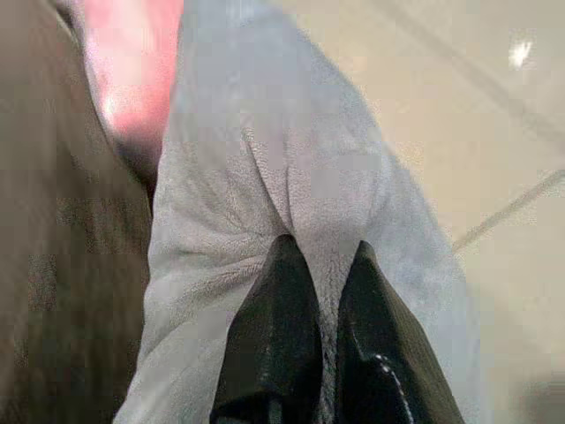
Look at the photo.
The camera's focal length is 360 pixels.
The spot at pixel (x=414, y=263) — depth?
Roughly 11.1 centimetres from the viewpoint.
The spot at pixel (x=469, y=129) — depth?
Roughly 52.4 centimetres from the viewpoint.
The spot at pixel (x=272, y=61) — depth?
Roughly 12.2 centimetres from the viewpoint.
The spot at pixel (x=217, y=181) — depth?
Roughly 11.4 centimetres from the viewpoint.
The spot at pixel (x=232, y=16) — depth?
Roughly 14.4 centimetres from the viewpoint.
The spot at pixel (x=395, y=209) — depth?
Roughly 10.0 centimetres from the viewpoint.
